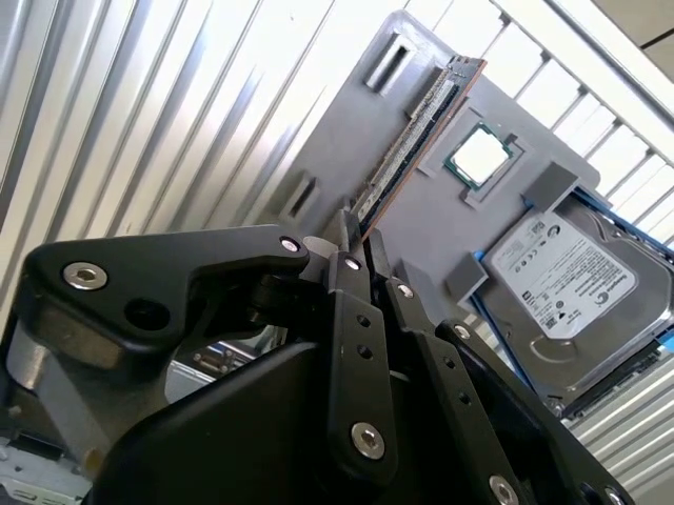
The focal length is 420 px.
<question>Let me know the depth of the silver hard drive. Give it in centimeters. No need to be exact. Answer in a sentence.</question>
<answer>The estimated depth of the silver hard drive from the camera is 25 centimetres.</answer>
